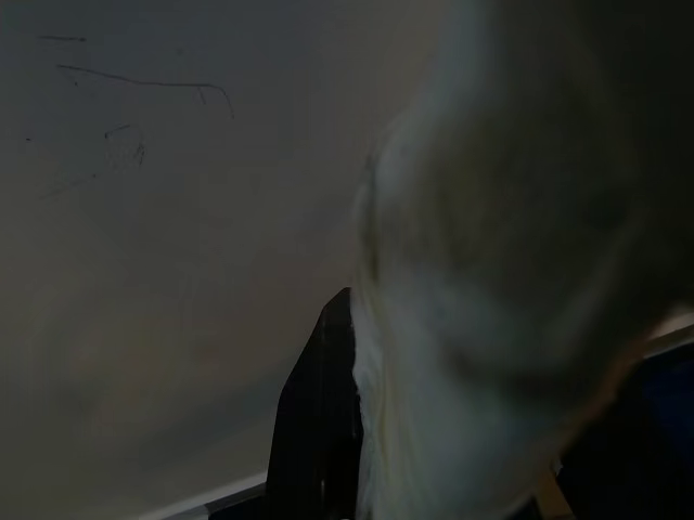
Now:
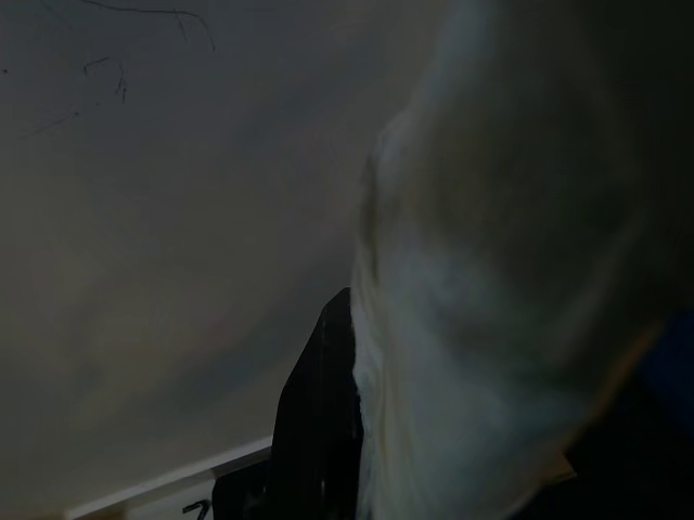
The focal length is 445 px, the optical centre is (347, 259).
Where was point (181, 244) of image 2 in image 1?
[193, 275]
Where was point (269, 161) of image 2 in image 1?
[293, 193]
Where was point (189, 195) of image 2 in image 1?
[206, 225]
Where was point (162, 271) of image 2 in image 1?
[170, 302]
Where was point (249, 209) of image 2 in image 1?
[268, 241]
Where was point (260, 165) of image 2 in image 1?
[283, 196]
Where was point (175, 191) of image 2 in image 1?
[192, 221]
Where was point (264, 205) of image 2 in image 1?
[283, 237]
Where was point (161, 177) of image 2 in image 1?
[178, 206]
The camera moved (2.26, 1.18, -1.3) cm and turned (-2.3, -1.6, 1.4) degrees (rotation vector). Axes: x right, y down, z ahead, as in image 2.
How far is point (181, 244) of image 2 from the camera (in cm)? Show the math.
Match in image 1: (193, 275)
Lens distortion: small
With the camera's turn undone = (193, 275) rotated by (2.3, 1.6, -1.4) degrees = (207, 261)
Shift in x = 207 − 181 = 26 px
Pixels from centre = 207 − 347 = -140 px
Depth = (focal length × move right − pixels from centre × move ahead) ÷ shift = (445 × 2.26 − (-140) × (-1.3)) ÷ 26 = (1005.7 − 182) ÷ 26 = 823.7 ÷ 26 = 31.7 cm
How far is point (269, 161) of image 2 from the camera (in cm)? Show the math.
Match in image 1: (293, 193)
Lens distortion: small
With the camera's turn undone = (293, 193) rotated by (2.3, 1.6, -1.4) degrees = (303, 176)
Shift in x = 303 − 269 = 34 px
Pixels from centre = 303 − 347 = -44 px
Depth = (focal length × move right − pixels from centre × move ahead) ÷ shift = (445 × 2.26 − (-44) × (-1.3)) ÷ 34 = (1005.7 − 57.2) ÷ 34 = 948.5 ÷ 34 = 27.9 cm
